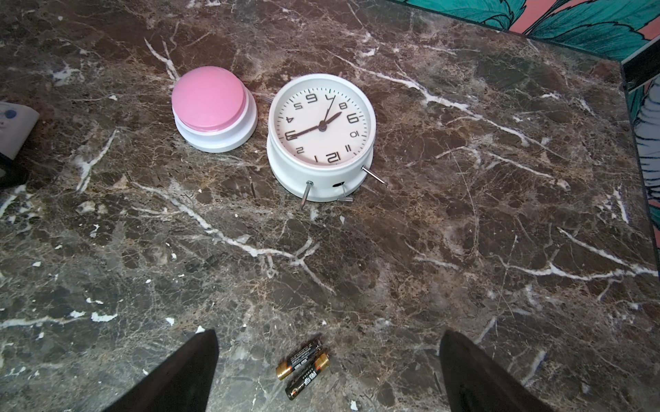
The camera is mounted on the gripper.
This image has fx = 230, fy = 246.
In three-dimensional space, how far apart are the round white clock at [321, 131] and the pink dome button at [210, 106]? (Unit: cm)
11.4 cm
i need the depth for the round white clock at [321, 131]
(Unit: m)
0.221 m
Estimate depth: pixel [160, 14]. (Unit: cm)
29.8 cm
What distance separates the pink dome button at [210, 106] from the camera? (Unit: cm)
23.0 cm
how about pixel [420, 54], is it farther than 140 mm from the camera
yes
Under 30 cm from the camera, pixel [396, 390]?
yes
